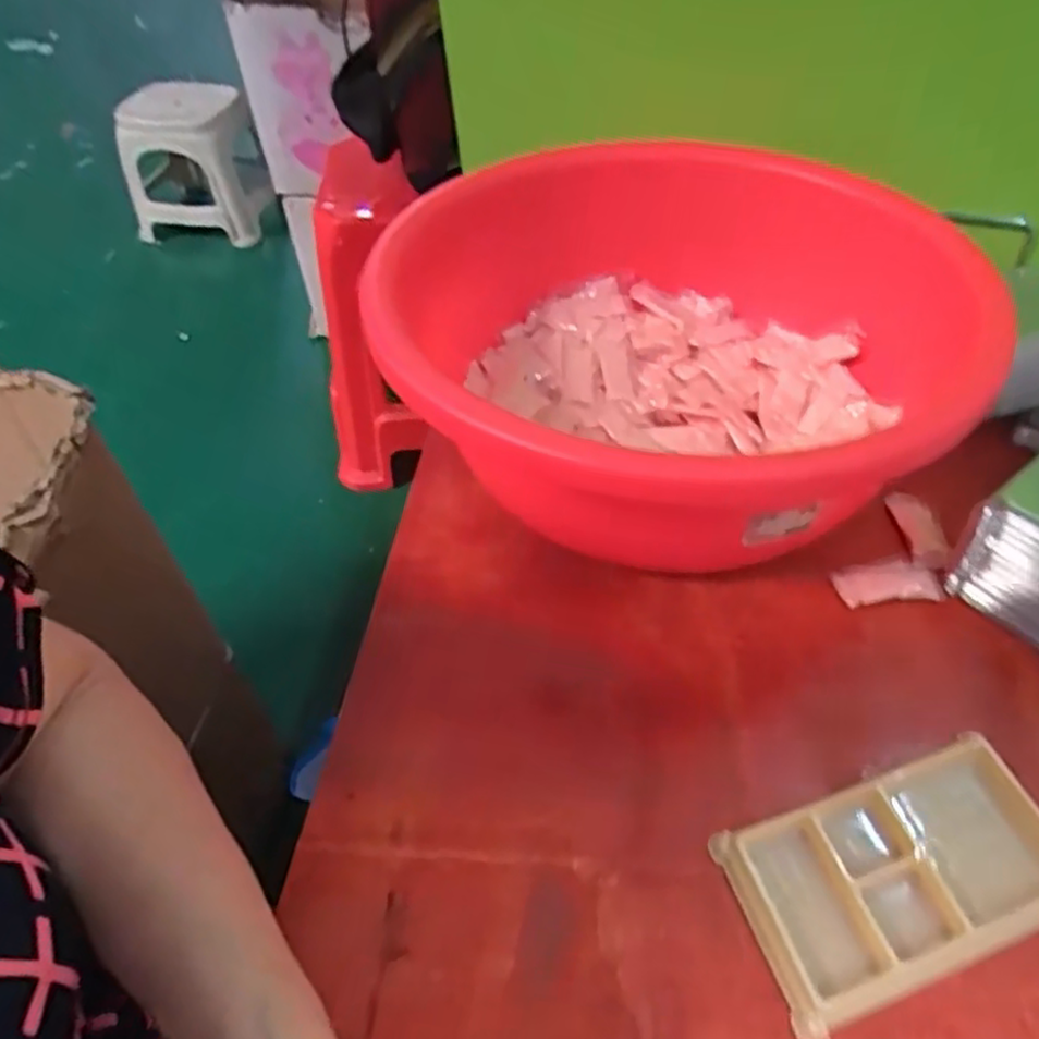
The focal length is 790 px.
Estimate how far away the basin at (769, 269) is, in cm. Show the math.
Endpoints: (361, 330), (1016, 330)
True size ≈ 36.2 cm
Size in the image = 1016 - 361 = 655 px
Distance = focal length * true size / size in the image = 790 * 36.2 / 655 = 43.7 cm
